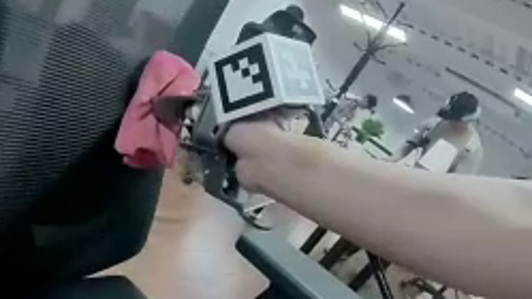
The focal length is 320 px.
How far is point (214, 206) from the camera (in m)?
2.021
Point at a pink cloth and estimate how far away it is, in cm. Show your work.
Pixel: (154, 107)
Edge pixels: (137, 166), (177, 56)
Apparent size = √((177 - 137)² + (166 - 56)²) = 117 px
True size ≈ 14.4 cm
Depth = focal length × true size / apparent size = 320 × 14.4 / 117 = 39.4 cm
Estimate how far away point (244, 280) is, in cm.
156.2
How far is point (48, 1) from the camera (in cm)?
26.5
